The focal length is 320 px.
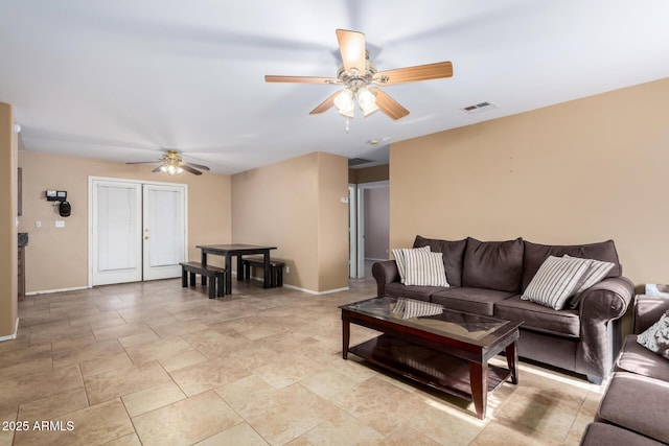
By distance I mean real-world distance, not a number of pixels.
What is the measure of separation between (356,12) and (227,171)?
5.87m

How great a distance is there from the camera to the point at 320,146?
498cm

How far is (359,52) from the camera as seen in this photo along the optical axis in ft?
6.15

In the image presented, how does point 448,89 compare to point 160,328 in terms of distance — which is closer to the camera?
point 448,89

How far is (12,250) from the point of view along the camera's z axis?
127 inches

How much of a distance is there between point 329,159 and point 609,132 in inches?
143

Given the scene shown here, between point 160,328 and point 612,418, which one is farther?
point 160,328

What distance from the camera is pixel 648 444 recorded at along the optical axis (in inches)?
39.0

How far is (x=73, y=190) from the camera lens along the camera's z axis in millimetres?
5629

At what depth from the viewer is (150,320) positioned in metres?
3.88

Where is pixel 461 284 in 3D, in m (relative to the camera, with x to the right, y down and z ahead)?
(1.41, 0.69, 3.56)

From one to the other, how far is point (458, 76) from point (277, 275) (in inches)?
174

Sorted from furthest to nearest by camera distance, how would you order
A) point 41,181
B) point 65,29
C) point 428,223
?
point 41,181, point 428,223, point 65,29

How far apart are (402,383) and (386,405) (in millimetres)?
320

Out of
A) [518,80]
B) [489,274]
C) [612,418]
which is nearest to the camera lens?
[612,418]

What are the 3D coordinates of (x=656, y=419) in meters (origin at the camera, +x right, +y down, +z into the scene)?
(1.14, 0.69, 1.13)

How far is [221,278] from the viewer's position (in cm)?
516

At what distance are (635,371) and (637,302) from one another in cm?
97

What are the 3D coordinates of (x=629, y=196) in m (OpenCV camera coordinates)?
(2.64, -0.23, 2.87)

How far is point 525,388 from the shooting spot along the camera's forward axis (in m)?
2.27

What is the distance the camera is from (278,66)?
8.13 ft

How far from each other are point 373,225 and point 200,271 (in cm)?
583
